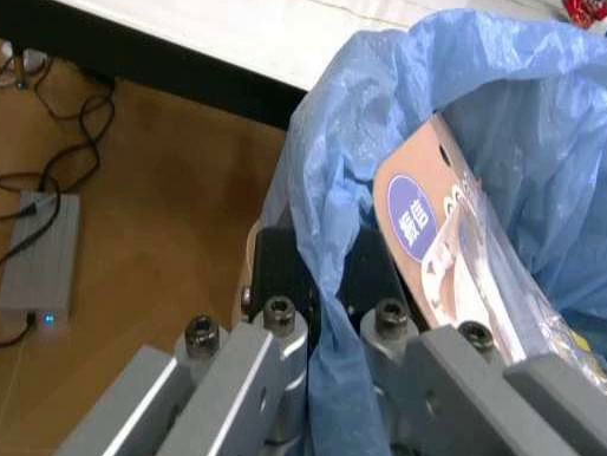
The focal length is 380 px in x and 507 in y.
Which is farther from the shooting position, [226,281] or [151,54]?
[226,281]

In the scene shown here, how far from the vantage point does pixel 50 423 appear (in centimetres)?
74.7

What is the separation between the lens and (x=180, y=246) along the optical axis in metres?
1.05

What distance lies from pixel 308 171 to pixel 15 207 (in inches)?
42.96

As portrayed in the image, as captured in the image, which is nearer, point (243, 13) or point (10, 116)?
point (243, 13)

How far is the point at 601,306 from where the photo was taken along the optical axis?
0.20 metres

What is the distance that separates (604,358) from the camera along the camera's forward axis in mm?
199

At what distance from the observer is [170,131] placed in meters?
1.24

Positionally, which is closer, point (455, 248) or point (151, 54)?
point (455, 248)

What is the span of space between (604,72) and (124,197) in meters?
1.09

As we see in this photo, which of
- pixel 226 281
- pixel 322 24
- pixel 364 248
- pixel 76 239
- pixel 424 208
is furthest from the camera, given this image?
pixel 226 281

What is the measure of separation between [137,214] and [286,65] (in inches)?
35.11

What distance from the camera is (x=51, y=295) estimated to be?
2.724ft

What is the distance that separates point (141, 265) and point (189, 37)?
815 mm

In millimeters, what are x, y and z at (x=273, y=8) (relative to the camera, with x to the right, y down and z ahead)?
(-25, -134, 309)

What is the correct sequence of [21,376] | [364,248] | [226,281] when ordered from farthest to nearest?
1. [226,281]
2. [21,376]
3. [364,248]

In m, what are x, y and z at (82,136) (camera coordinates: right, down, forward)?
(-0.661, -0.205, 1.100)

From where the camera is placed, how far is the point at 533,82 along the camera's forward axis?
177mm

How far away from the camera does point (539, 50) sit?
0.543 ft

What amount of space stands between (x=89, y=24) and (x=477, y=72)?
0.777 ft

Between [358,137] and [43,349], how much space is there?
3.021ft

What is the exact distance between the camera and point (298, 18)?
316 millimetres

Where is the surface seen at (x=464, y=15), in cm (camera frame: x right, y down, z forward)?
(6.3, -6.3, 15.3)
